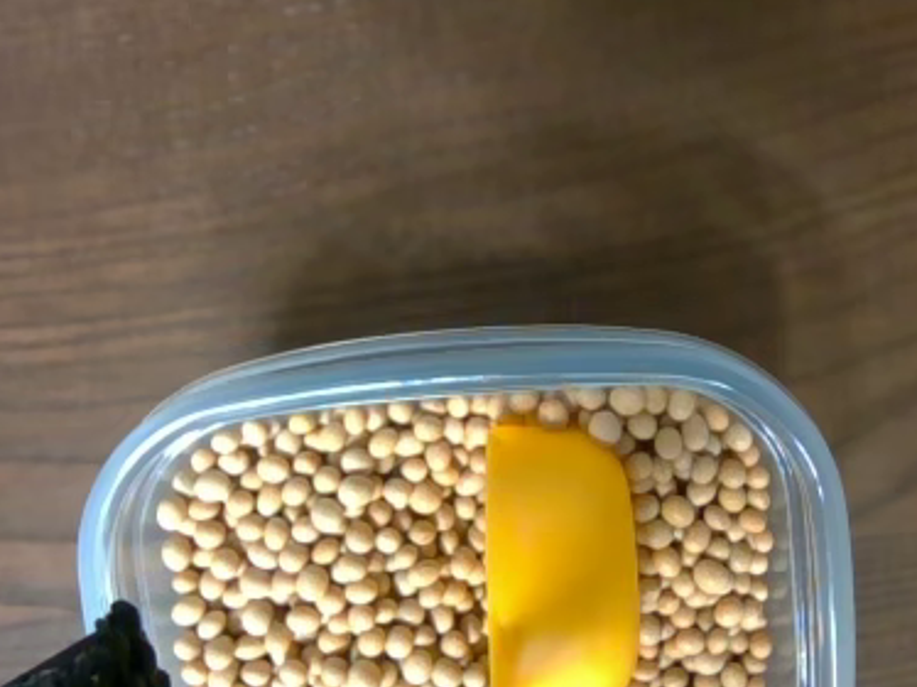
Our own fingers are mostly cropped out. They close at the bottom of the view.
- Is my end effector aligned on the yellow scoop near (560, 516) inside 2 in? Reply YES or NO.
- YES
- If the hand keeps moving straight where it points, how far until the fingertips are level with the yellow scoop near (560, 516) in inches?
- around 2.7 in
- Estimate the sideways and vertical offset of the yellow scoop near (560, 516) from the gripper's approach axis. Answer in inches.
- 0.2 in to the right, 0.9 in down
